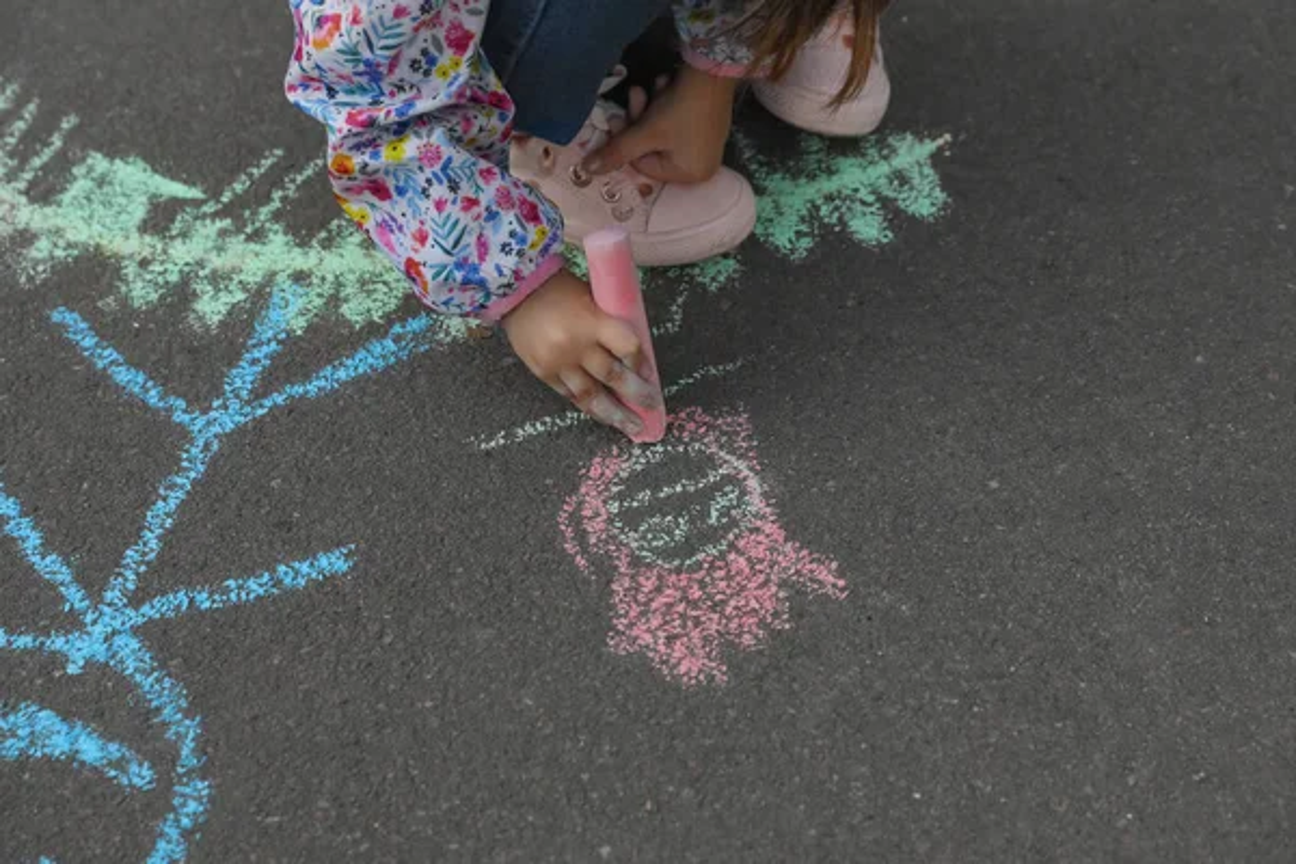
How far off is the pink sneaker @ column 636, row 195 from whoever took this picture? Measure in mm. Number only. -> 1255
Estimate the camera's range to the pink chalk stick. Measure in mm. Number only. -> 1128
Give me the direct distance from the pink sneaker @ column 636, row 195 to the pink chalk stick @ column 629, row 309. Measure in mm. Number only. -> 148
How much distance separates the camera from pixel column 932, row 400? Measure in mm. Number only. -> 1178
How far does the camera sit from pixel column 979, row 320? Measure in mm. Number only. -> 1218
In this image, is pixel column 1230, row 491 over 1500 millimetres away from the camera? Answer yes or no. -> no
